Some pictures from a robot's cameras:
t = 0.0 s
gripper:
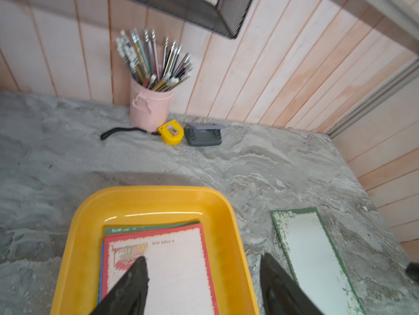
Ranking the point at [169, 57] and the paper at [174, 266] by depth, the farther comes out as the point at [169, 57].
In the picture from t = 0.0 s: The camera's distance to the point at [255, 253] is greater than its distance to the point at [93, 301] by 13.1 cm.
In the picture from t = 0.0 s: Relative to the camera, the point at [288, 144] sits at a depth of 63.0 cm.
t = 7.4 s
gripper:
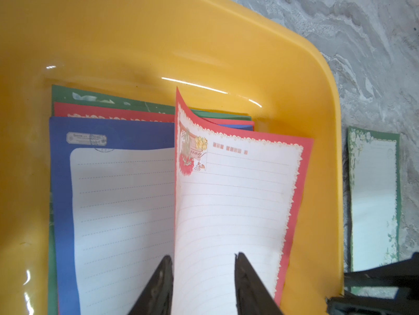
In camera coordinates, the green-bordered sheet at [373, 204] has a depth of 30.7 cm.
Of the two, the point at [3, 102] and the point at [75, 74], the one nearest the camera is the point at [3, 102].
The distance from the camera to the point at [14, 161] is 10.5 cm.
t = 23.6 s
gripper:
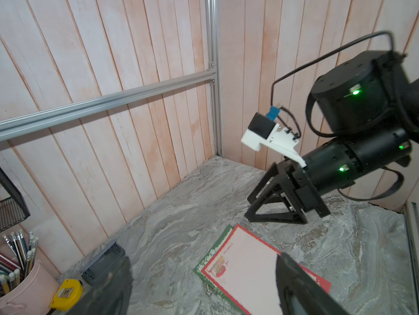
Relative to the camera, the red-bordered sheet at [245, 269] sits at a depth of 43.6 cm.
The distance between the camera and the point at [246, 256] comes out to 46.2 cm.
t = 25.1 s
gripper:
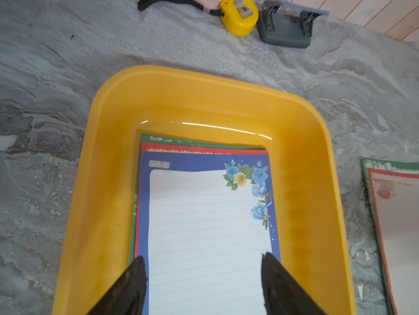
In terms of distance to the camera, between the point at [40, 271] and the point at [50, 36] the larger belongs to the point at [50, 36].
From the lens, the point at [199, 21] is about 27.8 cm away.
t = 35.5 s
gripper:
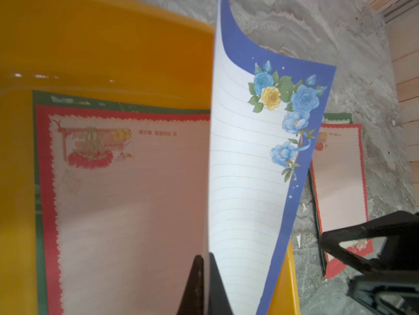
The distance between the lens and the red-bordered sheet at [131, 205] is 15.6 cm.
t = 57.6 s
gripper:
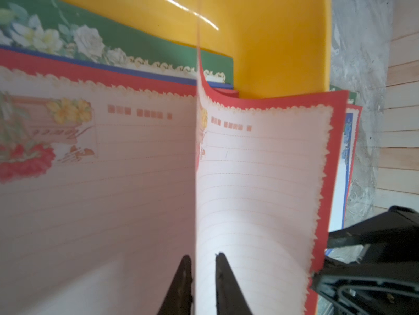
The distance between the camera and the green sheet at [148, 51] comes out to 10.2 cm.
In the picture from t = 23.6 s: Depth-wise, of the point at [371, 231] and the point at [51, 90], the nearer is the point at [51, 90].
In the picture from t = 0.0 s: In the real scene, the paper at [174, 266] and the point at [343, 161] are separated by 74.3 cm, point to point.
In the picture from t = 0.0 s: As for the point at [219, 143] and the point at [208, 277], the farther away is the point at [219, 143].
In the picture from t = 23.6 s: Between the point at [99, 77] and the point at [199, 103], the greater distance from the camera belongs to the point at [199, 103].
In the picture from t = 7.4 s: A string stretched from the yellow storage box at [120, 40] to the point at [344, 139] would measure 31.3 cm.
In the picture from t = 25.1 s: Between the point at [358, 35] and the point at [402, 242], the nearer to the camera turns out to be the point at [402, 242].
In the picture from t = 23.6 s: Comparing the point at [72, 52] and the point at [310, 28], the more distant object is the point at [310, 28].
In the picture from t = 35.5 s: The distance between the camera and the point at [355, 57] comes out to 42.5 cm.
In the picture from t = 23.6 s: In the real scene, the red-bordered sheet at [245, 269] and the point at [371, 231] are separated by 36.7 cm, point to point.
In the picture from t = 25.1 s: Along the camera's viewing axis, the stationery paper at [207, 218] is 20.7 cm out.
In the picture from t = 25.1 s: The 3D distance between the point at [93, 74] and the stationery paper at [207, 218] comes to 21.5 cm.
